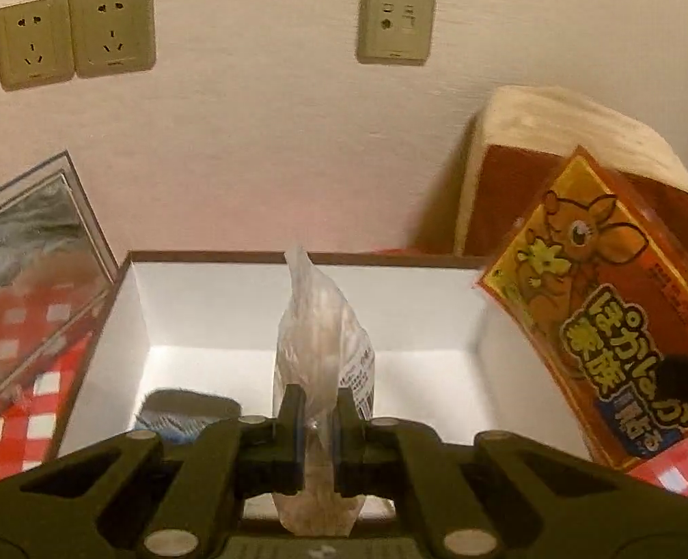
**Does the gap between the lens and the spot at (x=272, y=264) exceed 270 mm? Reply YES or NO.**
YES

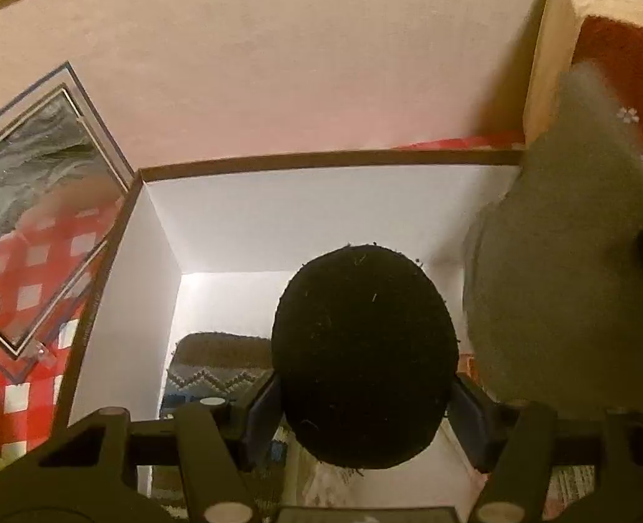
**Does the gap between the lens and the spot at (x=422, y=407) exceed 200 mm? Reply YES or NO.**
NO

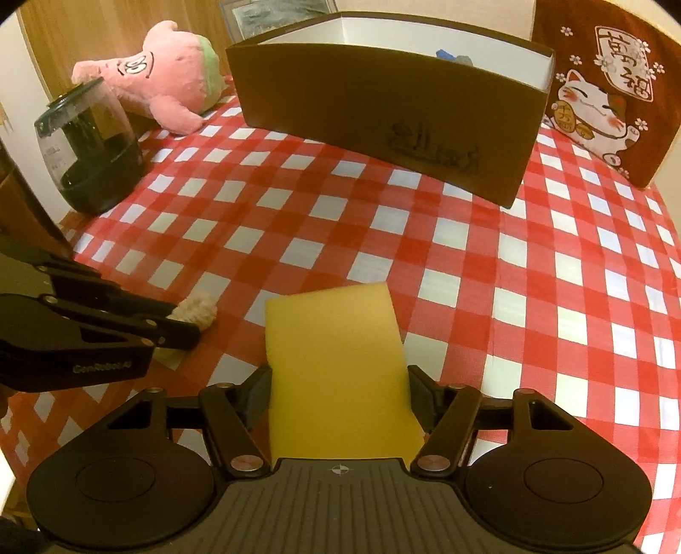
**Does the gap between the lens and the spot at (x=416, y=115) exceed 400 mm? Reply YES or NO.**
NO

